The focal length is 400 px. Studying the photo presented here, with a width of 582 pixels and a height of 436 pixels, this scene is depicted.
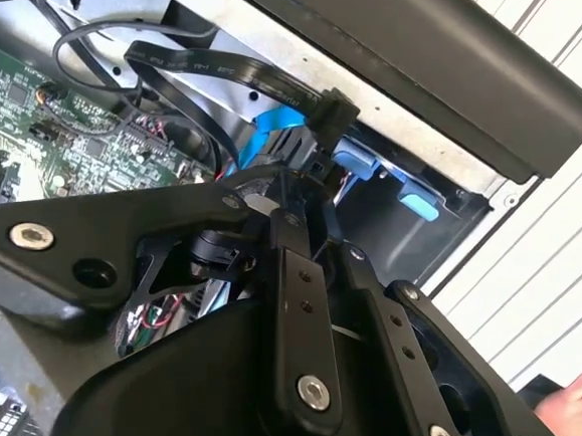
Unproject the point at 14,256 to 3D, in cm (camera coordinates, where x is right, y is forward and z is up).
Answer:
(-4.5, 6.3, -0.6)

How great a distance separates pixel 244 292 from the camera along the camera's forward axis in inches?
4.19

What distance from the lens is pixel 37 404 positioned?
62 mm

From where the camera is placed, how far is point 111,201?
87mm

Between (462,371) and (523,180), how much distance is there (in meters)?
0.077

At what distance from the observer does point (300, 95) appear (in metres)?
0.109

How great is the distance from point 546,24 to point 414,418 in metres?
0.300

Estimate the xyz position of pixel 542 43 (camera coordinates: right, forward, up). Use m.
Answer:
(0.173, 0.274, 0.120)

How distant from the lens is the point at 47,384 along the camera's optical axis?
0.198 ft

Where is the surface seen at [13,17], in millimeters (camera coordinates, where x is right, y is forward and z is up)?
(-183, 257, 132)

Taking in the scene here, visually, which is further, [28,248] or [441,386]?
[441,386]

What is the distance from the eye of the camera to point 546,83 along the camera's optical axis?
0.129 metres

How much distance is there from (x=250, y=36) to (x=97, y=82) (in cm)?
20.0

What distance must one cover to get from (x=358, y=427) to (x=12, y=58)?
0.306m

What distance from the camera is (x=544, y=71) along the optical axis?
12.9cm

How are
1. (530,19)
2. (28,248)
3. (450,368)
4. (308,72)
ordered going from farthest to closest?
(530,19) → (308,72) → (450,368) → (28,248)

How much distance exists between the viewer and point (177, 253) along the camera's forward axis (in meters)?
0.105

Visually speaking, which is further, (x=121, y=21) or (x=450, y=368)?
(x=121, y=21)

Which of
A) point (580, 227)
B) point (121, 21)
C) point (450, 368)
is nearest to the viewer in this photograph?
point (450, 368)

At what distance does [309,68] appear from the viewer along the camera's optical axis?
123 millimetres

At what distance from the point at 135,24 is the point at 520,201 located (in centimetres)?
17.6

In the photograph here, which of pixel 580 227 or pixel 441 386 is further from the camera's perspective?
pixel 580 227
